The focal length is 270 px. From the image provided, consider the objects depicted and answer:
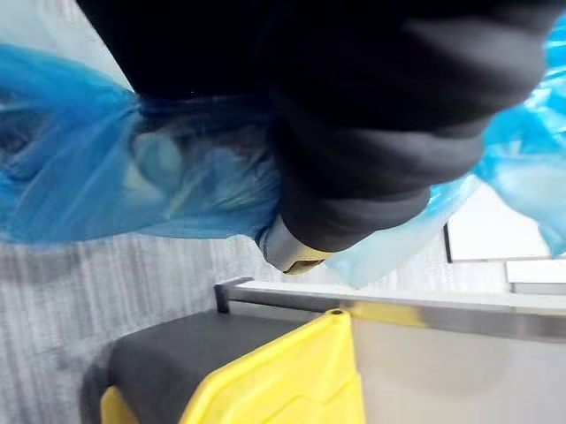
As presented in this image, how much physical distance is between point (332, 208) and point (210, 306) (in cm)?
70.8

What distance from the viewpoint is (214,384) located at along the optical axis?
28.0 centimetres

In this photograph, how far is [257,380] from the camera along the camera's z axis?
0.976ft

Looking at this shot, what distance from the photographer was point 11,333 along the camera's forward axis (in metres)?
0.449

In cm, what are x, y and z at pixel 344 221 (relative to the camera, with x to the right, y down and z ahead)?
(1.9, 0.0, 9.3)

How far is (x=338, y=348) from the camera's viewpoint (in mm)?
390

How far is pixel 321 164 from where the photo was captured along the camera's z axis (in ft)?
0.256

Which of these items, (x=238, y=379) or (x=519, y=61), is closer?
(x=519, y=61)

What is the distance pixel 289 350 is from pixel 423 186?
321 mm

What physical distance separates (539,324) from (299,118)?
40.2 centimetres

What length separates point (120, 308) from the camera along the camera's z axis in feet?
1.865

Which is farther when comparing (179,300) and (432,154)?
(179,300)

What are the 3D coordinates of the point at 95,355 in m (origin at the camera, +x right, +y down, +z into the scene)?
(-0.383, 0.268, 0.528)

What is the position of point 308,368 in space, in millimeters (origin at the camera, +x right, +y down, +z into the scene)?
(23, 188, 339)

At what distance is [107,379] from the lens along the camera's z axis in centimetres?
53.8

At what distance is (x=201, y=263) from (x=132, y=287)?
0.168 metres

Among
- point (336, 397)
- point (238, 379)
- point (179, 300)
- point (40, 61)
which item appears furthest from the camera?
point (179, 300)

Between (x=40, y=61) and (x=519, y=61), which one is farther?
(x=40, y=61)

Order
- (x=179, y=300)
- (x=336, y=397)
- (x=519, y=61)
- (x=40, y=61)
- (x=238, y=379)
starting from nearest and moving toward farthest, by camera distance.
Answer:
(x=519, y=61)
(x=40, y=61)
(x=238, y=379)
(x=336, y=397)
(x=179, y=300)

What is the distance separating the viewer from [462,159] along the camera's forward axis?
0.072 metres

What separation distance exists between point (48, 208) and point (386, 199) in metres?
0.204

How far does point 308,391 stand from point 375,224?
0.319m

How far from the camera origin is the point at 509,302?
1.191 feet
